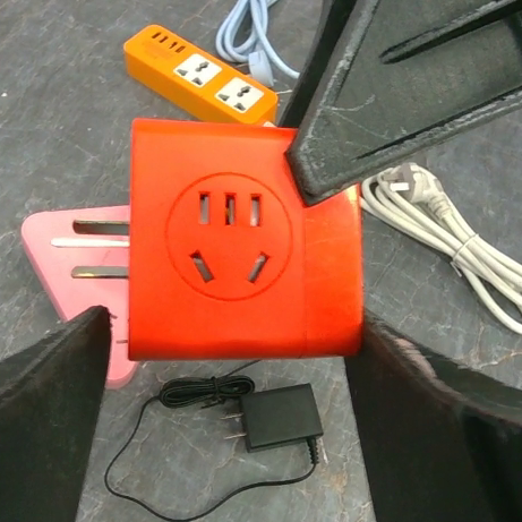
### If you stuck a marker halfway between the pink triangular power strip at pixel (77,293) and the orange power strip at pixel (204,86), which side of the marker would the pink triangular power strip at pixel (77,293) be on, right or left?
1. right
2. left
2.

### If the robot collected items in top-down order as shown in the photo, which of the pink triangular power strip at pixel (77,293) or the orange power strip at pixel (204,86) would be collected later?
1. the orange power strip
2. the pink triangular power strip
2.

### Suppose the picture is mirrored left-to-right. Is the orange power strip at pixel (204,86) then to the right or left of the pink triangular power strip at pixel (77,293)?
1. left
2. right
1.

